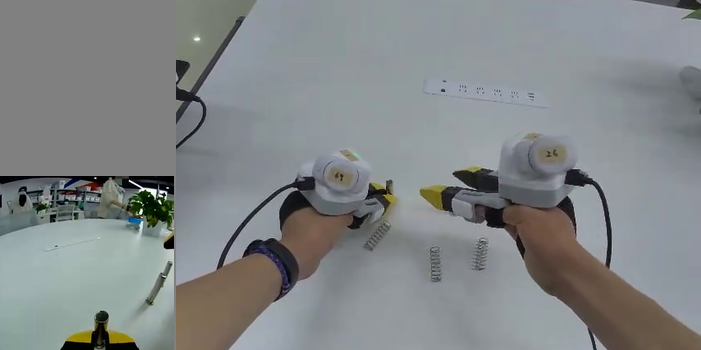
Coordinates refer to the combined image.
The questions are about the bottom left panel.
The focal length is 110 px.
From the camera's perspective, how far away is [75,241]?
42.7cm

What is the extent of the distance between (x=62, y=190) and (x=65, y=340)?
588.1 centimetres

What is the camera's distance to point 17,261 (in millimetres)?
291

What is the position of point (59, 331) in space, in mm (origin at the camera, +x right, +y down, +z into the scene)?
(-39, 86, 121)

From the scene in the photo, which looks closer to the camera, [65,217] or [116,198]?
[116,198]

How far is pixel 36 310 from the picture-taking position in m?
0.150

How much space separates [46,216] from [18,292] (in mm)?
2776

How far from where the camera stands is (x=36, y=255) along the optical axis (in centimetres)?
31.8

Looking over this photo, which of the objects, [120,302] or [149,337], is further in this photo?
[120,302]

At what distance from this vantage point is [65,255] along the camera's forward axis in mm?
316

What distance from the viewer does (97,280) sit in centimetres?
21.9

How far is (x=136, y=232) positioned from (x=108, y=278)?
1.971 ft

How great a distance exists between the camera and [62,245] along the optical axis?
1.267 ft

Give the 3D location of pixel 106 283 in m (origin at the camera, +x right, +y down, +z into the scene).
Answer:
(0.038, 0.039, 0.210)

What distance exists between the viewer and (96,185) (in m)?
5.018

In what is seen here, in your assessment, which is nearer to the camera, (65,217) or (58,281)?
(58,281)

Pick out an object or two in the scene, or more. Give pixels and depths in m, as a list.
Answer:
- white table [31,285]: 0.200 m
- potted plant [155,210]: 0.571 m

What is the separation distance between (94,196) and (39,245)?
5787 millimetres
